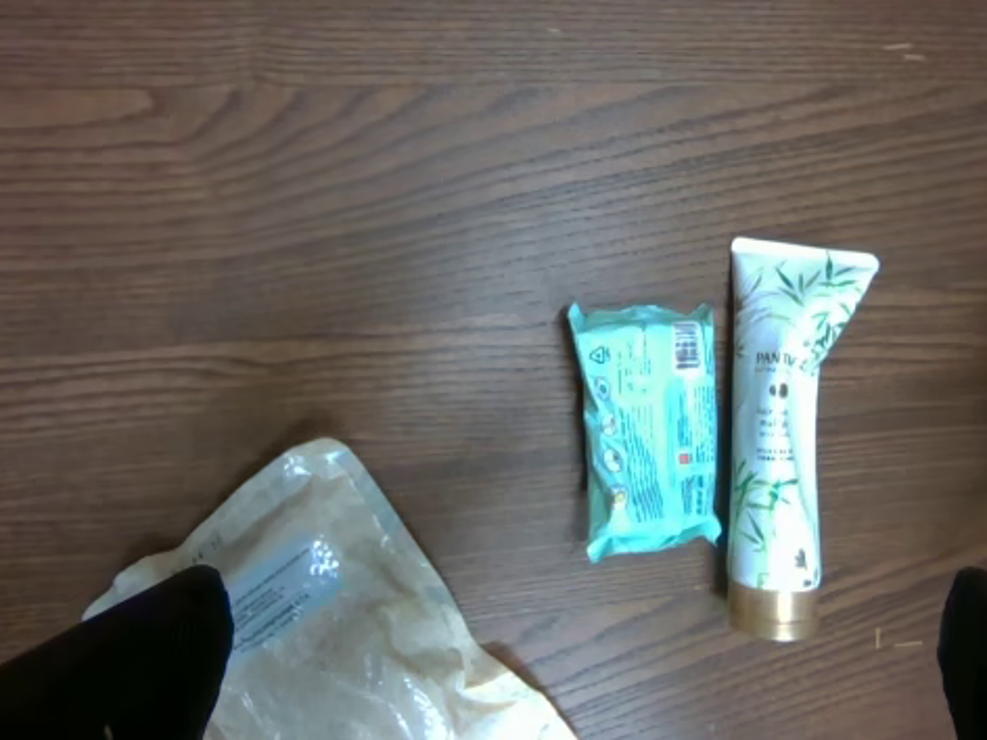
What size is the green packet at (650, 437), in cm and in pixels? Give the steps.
Physical size ≈ 12.4 cm
Edge pixels: (639, 308), (660, 548)
Size in the image = sqrt((660 - 639)^2 + (548 - 308)^2) = 241 px
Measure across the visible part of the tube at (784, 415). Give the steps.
Physical size ≈ 20.8 cm
Edge pixels: (757, 636), (806, 248)
Size in the image = sqrt((806 - 757)^2 + (636 - 248)^2) = 391 px
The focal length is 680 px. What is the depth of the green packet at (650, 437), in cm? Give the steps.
Distance from the camera = focal length * physical size / size in the image = 680 * 12.4 / 241 = 35.0 cm
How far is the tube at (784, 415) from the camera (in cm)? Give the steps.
Distance from the camera = focal length * physical size / size in the image = 680 * 20.8 / 391 = 36.2 cm
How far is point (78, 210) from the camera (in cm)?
31.4
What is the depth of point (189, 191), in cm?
32.4
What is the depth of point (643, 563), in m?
0.377
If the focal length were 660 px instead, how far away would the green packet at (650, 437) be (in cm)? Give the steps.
Distance from the camera = focal length * physical size / size in the image = 660 * 12.4 / 241 = 34.0 cm
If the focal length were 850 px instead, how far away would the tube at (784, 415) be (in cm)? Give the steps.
Distance from the camera = focal length * physical size / size in the image = 850 * 20.8 / 391 = 45.2 cm
